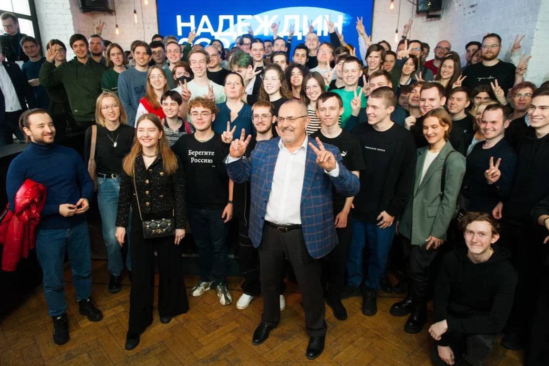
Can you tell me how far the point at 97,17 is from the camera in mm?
7703

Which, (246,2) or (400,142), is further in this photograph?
(246,2)

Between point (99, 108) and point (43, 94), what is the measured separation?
11.3 ft

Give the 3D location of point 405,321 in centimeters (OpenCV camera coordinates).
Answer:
(107, 114, 280)

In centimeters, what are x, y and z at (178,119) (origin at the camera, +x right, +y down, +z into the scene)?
(-87, -57, 311)

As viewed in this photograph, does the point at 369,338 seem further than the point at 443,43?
No

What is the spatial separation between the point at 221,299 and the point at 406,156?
195 cm

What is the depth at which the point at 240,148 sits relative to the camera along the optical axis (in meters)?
2.10

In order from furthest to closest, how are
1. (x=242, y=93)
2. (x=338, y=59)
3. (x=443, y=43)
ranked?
1. (x=443, y=43)
2. (x=338, y=59)
3. (x=242, y=93)

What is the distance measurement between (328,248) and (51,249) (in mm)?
2007

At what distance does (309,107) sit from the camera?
3322 millimetres

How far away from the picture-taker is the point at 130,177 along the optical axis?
2.45 meters

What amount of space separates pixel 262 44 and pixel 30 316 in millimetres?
3963

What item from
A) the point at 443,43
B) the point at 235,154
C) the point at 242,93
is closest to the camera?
the point at 235,154

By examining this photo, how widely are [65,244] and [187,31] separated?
6.48m

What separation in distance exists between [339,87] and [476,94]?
138 cm

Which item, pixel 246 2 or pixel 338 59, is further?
pixel 246 2

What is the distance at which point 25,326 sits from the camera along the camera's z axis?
2.74 metres

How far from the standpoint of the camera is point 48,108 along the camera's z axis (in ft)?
16.3

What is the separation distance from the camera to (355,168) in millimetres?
2514

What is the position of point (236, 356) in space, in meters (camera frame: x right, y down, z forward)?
(-0.27, 1.24, 2.44)

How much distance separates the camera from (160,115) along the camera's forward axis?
11.0ft

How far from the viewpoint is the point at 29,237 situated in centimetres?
242
